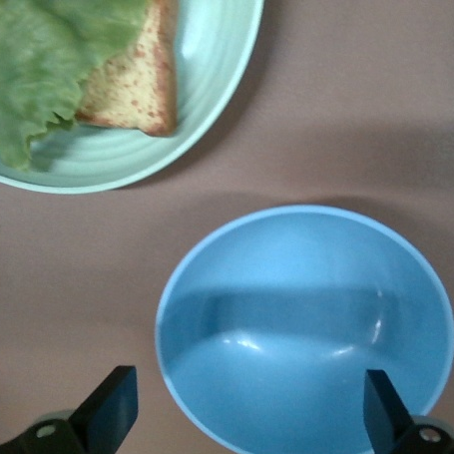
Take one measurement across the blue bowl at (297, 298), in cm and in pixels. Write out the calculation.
Physical size ≈ 13.5 cm
Edges: (190, 418), (416, 251)
Apparent size = sqrt((416 - 190)^2 + (418 - 251)^2) = 281 px
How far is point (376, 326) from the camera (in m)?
0.22
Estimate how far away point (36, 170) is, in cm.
19.7
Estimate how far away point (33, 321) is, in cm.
24.5
